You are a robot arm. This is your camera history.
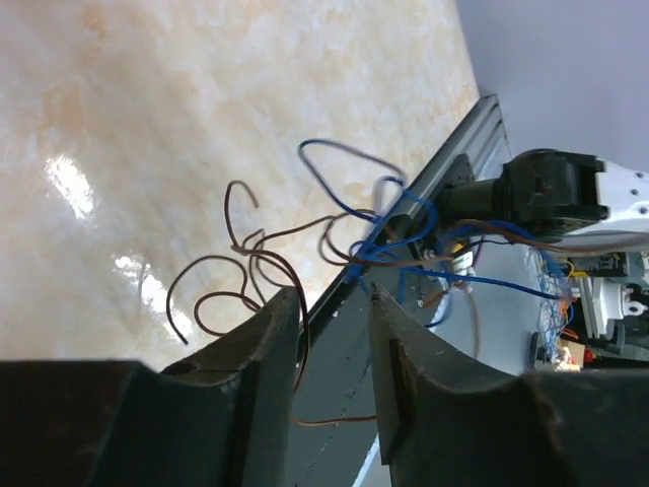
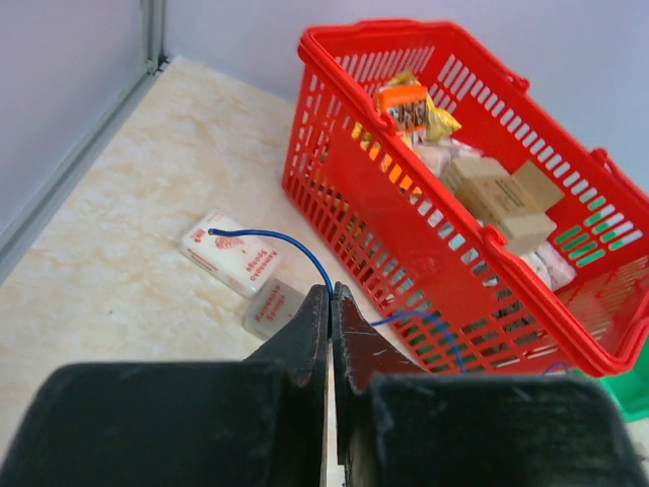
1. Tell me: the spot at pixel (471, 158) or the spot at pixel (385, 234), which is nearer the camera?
The spot at pixel (385, 234)
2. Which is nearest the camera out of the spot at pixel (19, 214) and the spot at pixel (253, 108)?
The spot at pixel (19, 214)
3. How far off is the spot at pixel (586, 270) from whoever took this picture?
About 559 mm
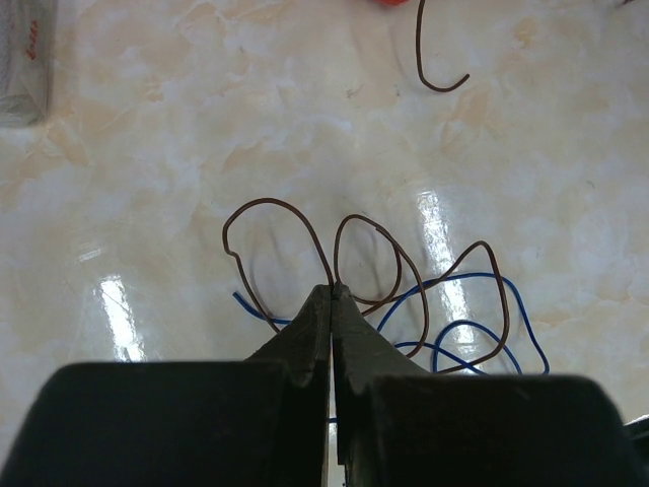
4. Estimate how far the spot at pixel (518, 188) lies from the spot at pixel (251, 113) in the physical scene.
About 136 mm
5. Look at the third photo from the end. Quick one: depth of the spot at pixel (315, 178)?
About 303 mm
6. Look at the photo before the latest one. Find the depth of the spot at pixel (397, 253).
About 455 mm
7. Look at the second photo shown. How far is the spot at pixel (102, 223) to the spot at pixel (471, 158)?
About 508 mm
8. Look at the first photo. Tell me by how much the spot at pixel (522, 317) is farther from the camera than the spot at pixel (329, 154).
About 376 mm
